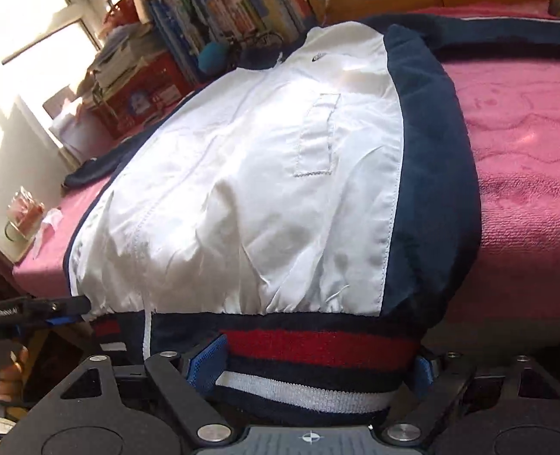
Checking: how far is the spot at pixel (322, 257) from my camera right now (inches)? Digits only. 5.3
Less than 20 in from the camera: is that where the spot at pixel (94, 259) is? Answer yes or no. yes
Give the depth of the spot at pixel (262, 10) relative to the camera. (Unit: inches) Digits only. 24.3
Give me the difference in range between the spot at pixel (431, 5) and the spot at pixel (335, 48), the first being farther. (Unit: inches) Digits only. 2.6
